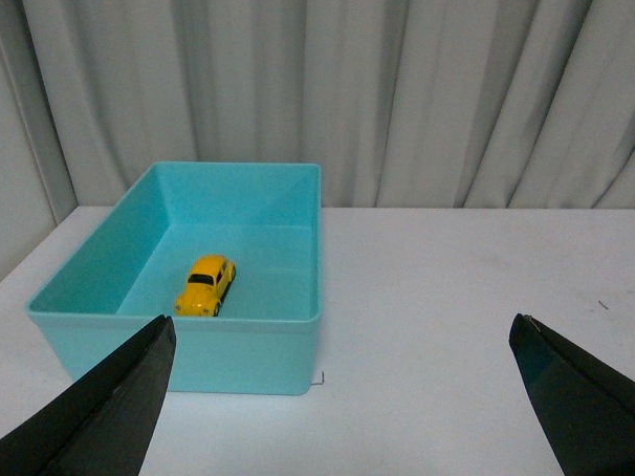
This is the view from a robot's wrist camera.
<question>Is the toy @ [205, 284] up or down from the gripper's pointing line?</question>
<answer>Down.</answer>
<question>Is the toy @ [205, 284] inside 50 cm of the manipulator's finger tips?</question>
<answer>Yes.</answer>
